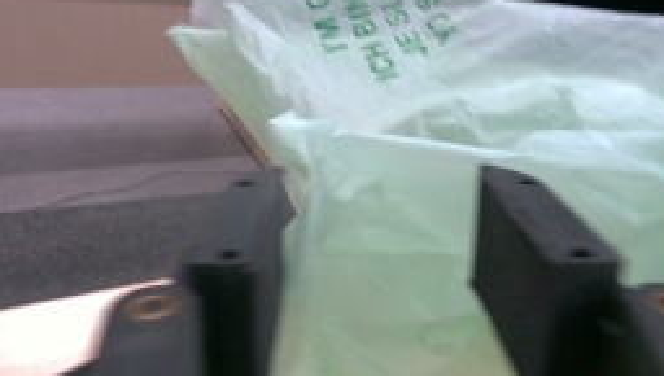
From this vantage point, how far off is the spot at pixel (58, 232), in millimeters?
1444 millimeters or so.

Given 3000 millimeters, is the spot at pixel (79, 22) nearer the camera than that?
yep

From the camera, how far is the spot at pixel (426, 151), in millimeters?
129 millimeters from the camera.

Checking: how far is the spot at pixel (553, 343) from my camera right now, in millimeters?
The depth is 77 millimeters.

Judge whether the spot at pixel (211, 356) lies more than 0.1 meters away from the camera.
nope

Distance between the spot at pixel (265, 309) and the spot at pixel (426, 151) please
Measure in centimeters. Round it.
Looks like 6 centimeters.

